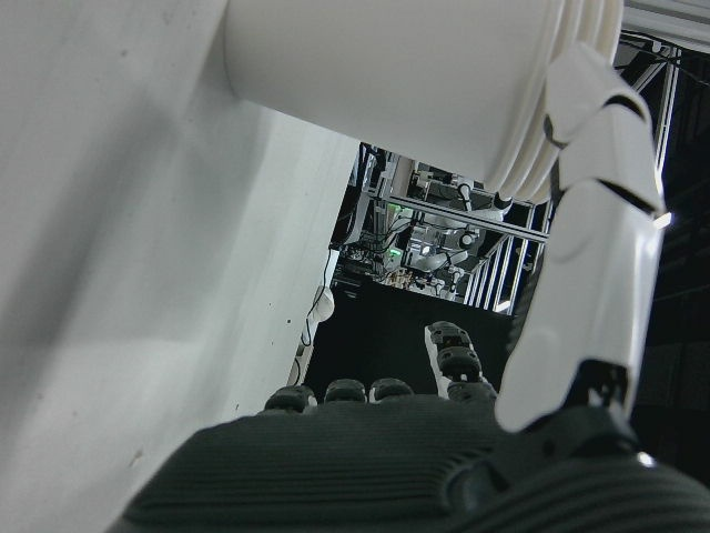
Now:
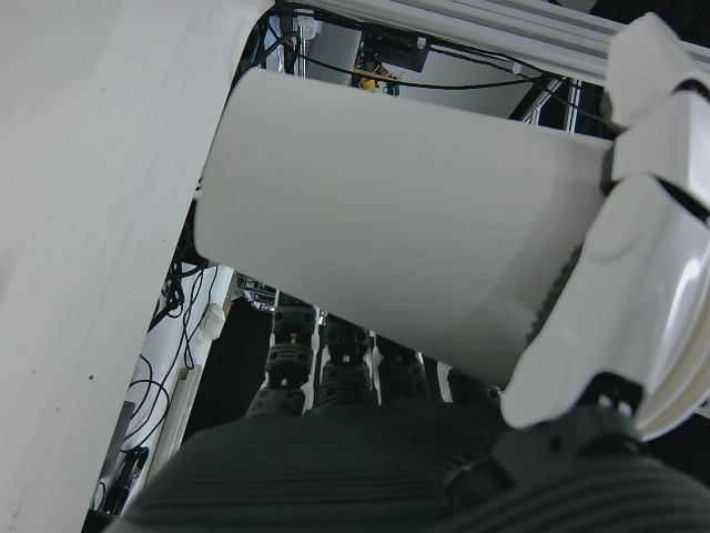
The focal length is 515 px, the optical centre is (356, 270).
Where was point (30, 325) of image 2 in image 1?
[274, 261]
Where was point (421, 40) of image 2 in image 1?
hidden
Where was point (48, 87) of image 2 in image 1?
hidden
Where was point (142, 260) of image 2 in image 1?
[323, 222]
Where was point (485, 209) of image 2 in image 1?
out of view
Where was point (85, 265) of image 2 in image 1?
[302, 217]
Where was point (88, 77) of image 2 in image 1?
hidden
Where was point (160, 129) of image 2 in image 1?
hidden
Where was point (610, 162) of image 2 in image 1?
on the gripper
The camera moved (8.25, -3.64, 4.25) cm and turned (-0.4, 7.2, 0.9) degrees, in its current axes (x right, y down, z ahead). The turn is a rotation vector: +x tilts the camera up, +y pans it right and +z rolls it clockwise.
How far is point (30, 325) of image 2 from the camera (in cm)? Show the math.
In image 1: (274, 261)
Lens distortion: small
With the camera's turn undone = (274, 261) rotated by (0.4, -7.2, -0.9) degrees = (206, 259)
Shift in x = 206 − 30 = 176 px
Pixels from centre = 206 − 356 = -150 px
Depth = (focal length × move right − pixels from centre × move ahead) ÷ shift = (515 × 8.25 − (-150) × 4.25) ÷ 176 = (4248.75 − (-637.5)) ÷ 176 = 4886.25 ÷ 176 = 27.8 cm
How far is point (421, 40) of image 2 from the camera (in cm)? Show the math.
In image 1: hidden, so can't triangulate
Estimated depth ≈ 56.2 cm
